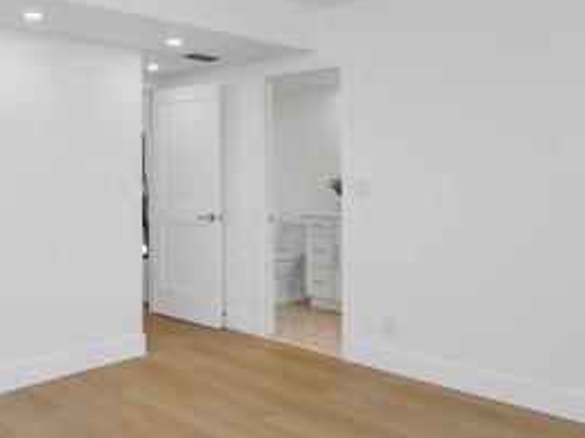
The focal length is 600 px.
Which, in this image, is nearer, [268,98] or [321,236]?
[268,98]

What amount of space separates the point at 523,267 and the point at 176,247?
284 centimetres

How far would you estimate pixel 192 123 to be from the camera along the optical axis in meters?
5.22

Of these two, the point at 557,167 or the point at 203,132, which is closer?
the point at 557,167

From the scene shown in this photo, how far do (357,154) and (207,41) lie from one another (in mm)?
1367

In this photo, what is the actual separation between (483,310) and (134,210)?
2.44 meters

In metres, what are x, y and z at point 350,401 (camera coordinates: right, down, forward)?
(0.30, 1.09, 3.94)

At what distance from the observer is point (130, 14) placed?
10.8 ft

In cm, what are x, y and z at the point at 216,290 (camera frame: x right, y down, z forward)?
(-70, 61, 531)

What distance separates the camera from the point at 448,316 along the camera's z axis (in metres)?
4.29

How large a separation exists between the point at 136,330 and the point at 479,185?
2.58 m

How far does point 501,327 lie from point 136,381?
90.9 inches

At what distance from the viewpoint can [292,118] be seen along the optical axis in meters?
6.97

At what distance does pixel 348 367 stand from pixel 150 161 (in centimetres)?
260

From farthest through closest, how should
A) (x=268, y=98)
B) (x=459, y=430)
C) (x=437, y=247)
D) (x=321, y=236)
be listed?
1. (x=321, y=236)
2. (x=268, y=98)
3. (x=437, y=247)
4. (x=459, y=430)

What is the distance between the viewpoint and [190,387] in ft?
13.0

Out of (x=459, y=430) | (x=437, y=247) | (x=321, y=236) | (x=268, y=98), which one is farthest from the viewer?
(x=321, y=236)

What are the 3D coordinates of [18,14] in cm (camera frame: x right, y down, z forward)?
(-159, -119, 316)

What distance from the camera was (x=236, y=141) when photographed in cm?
524

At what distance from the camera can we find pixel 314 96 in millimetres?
7059

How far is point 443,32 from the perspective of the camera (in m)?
4.17

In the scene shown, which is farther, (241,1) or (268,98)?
(268,98)

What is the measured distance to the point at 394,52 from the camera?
4380mm
